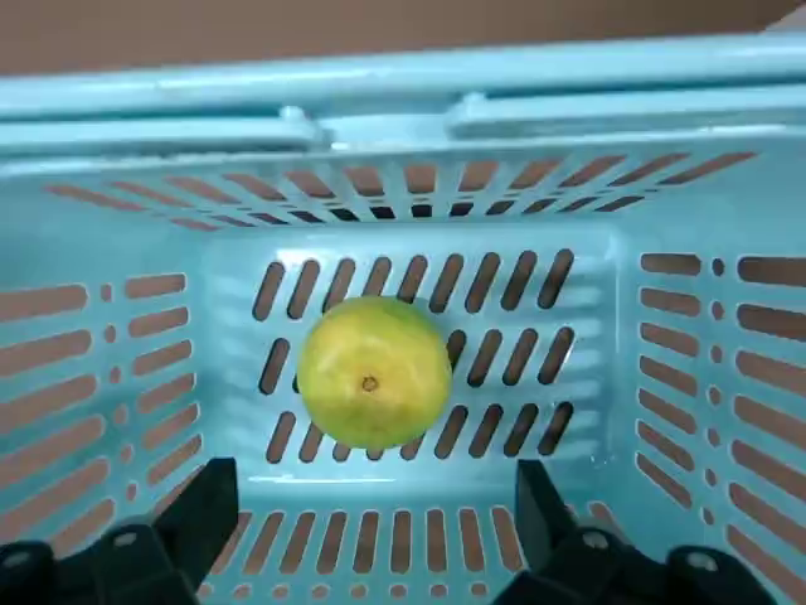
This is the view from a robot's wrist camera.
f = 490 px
gripper to the light blue basket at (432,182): go left or go right?
right
In gripper terms, how much left/right and up/down until the tool tip points at the green apple? A rough figure will do.
left 1cm; up 1cm
I need the approach-axis distance from the fingertips to the light blue basket. A rough figure will do.
about 3cm
Measured only along the gripper's pointing direction, how far away from the fingertips is the green apple? A rough figure will do.
about 9cm
